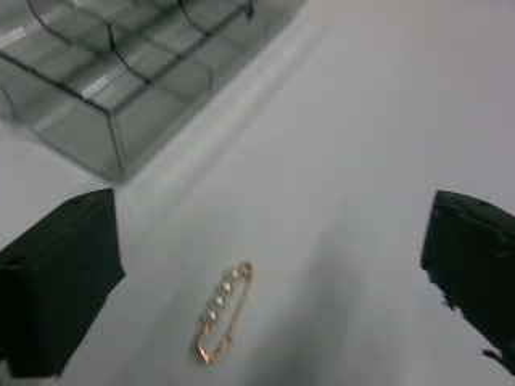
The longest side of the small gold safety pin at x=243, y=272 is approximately 3.7 centimeters.
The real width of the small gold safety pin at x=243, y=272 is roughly 1.0 centimeters.
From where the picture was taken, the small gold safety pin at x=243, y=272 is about 13.4 centimeters away.
